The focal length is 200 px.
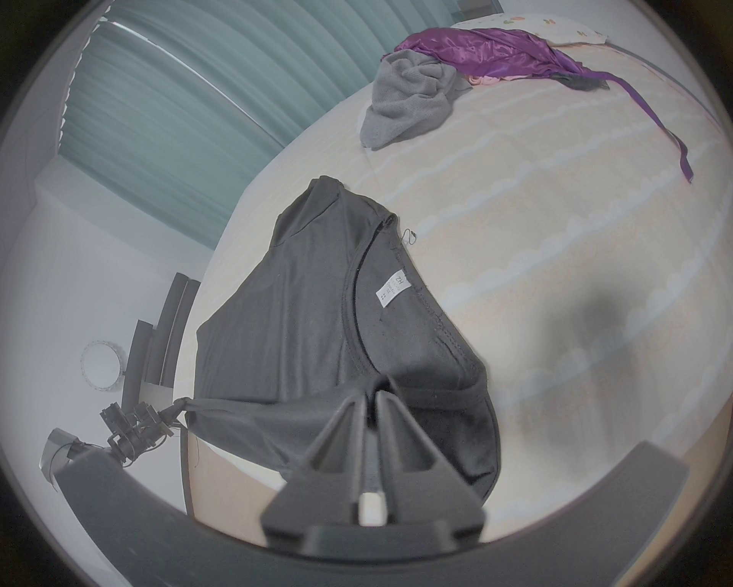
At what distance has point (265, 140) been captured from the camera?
3.835 feet

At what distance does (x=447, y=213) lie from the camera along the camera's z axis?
0.18 m

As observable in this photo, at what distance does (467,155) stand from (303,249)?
0.833 ft

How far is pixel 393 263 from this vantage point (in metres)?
0.19

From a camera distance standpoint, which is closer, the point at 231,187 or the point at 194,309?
the point at 194,309

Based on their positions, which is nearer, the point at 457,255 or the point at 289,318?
the point at 457,255

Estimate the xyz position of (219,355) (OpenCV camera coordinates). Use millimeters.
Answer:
(-304, 128, 341)

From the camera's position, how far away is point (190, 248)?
1880mm

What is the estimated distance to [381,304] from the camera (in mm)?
177

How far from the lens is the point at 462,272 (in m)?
0.15

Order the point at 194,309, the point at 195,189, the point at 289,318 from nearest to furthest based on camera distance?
the point at 289,318 < the point at 194,309 < the point at 195,189

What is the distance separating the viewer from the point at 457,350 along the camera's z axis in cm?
12.5

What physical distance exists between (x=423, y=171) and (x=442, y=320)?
7.36 inches

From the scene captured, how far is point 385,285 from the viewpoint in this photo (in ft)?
0.59

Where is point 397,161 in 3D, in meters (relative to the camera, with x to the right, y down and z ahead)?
(0.046, -0.192, 0.253)

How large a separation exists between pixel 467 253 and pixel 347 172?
277 mm

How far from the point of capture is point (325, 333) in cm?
20.1

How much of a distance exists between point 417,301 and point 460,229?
7.7 centimetres

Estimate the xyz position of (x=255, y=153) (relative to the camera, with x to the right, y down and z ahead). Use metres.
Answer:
(-0.882, -1.110, 1.237)

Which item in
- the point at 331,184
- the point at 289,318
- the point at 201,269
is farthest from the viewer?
the point at 201,269

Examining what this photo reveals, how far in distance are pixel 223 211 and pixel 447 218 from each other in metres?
2.27

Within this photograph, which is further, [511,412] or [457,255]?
[457,255]

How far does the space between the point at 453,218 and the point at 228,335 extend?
42.8 centimetres
